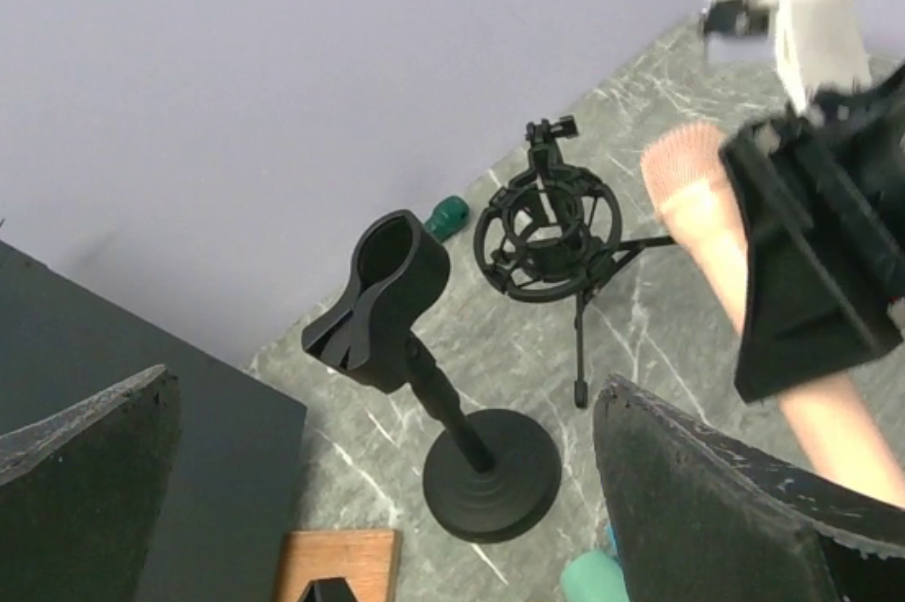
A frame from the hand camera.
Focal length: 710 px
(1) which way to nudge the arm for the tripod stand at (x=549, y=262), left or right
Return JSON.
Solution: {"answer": "right"}
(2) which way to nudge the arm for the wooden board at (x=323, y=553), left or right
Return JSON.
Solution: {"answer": "left"}
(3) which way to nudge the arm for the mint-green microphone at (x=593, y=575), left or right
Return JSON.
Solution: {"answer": "right"}
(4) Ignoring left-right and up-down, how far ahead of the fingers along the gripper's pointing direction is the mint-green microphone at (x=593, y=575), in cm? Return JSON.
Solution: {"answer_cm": 7}
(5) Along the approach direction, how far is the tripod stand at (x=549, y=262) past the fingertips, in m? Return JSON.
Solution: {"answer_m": 0.22}
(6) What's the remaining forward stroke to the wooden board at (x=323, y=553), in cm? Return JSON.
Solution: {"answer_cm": 11}
